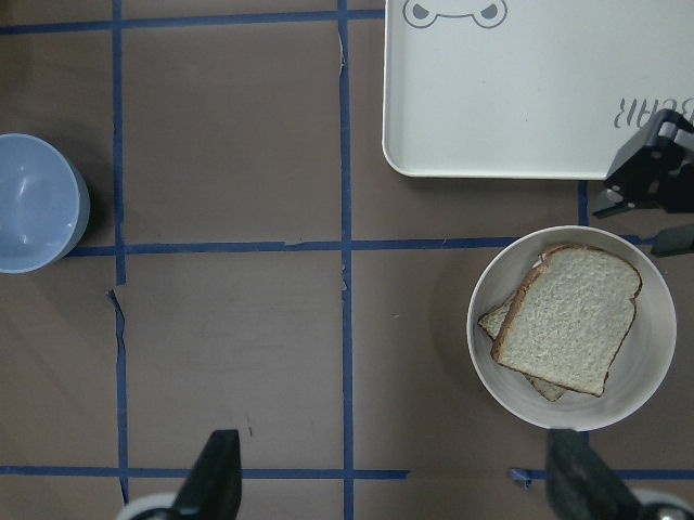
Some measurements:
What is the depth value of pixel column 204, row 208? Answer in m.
0.530 meters.
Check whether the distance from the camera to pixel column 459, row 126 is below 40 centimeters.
Nope.
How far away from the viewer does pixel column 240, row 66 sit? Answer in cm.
52.7 centimeters.
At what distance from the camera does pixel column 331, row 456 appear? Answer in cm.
52.4 centimeters.
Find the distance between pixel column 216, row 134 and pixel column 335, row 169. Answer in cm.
13.1 centimeters.
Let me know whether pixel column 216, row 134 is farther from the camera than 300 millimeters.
Yep.
